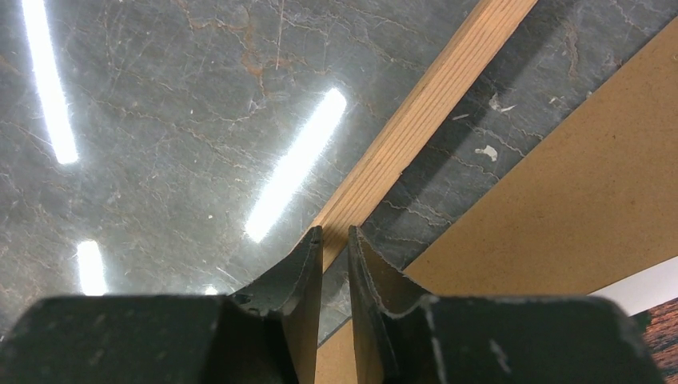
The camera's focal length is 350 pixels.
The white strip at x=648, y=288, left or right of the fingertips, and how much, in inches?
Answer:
5.5 in to the right
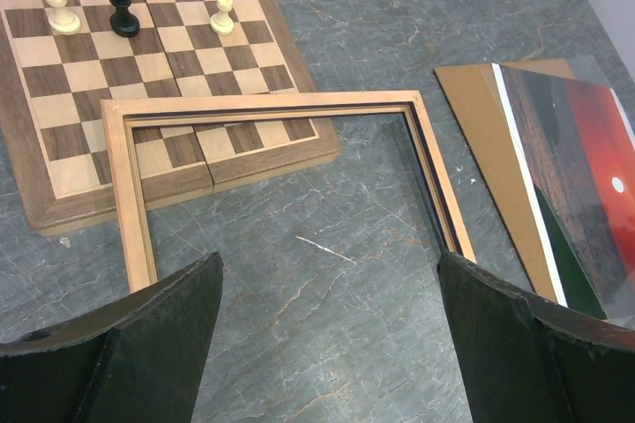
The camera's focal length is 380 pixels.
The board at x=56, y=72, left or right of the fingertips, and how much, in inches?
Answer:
9.6 in to the left
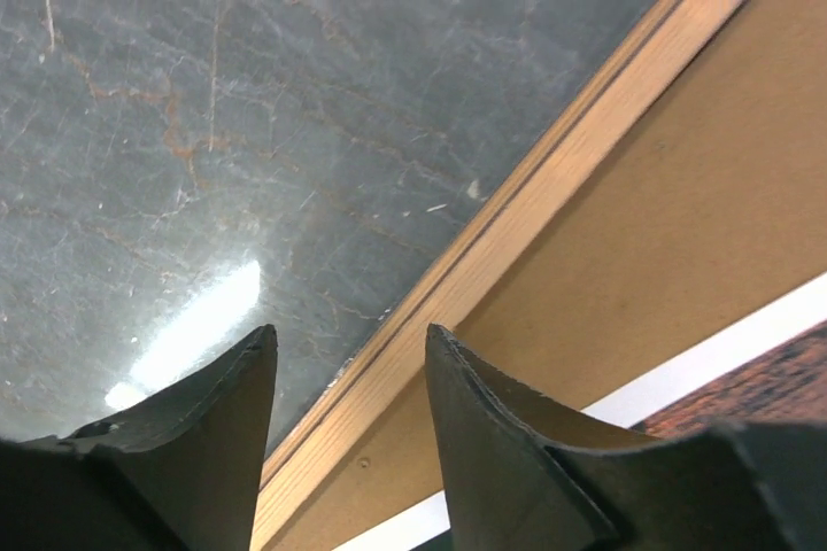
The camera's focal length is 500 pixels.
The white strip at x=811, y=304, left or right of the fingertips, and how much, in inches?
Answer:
7.2 in to the right
